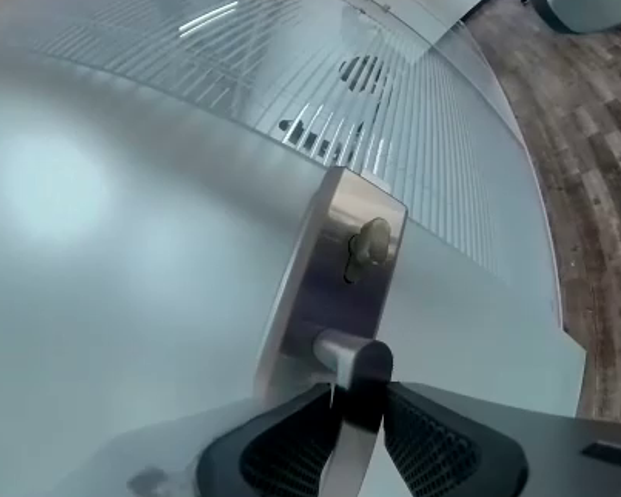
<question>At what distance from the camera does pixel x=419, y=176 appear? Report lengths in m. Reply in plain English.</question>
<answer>0.464m.</answer>
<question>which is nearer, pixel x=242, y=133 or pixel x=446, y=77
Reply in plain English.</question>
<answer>Pixel x=242, y=133 sits closer.</answer>
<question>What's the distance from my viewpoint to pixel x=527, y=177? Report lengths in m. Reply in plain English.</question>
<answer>It's 0.787m away.</answer>
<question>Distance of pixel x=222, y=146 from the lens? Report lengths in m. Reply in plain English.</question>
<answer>Around 0.293m.</answer>
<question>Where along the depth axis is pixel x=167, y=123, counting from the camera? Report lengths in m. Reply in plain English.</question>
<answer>About 0.282m.</answer>
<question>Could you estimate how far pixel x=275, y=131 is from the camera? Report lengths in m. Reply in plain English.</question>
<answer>It's 0.350m away.</answer>
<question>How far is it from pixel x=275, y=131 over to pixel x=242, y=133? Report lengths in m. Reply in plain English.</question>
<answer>roughly 0.058m</answer>
